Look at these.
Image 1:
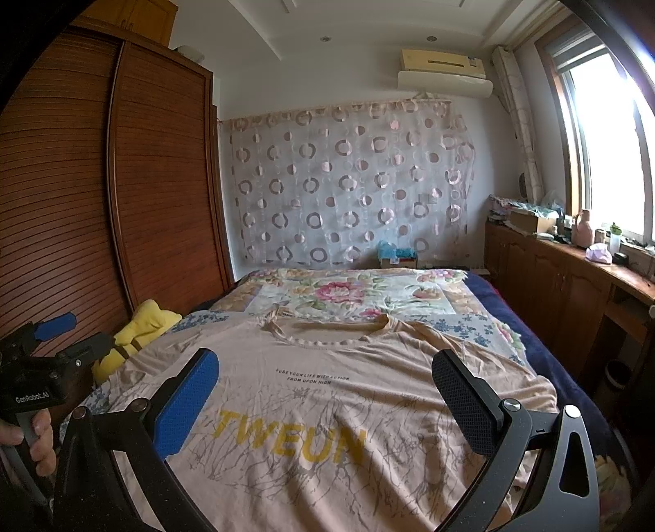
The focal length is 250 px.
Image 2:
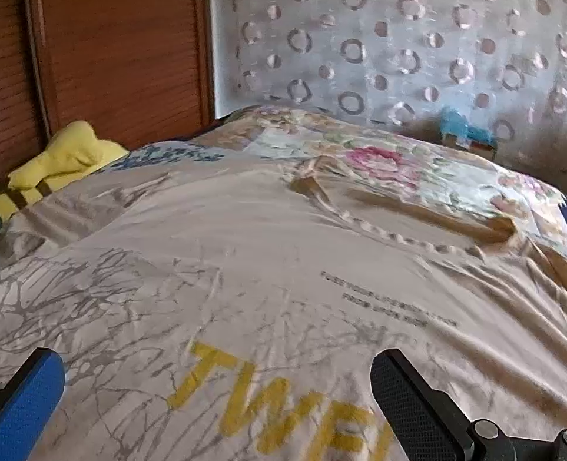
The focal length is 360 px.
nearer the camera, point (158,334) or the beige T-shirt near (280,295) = point (158,334)
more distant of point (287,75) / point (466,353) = point (287,75)
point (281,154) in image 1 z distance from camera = 200 centimeters
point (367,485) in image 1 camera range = 17 centimeters
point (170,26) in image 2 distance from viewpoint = 103 centimeters
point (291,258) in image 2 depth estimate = 29 centimeters
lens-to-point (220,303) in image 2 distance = 24 centimeters
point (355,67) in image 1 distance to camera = 164 centimeters
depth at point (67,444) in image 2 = 14 centimeters
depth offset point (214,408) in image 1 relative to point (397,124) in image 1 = -149 centimeters
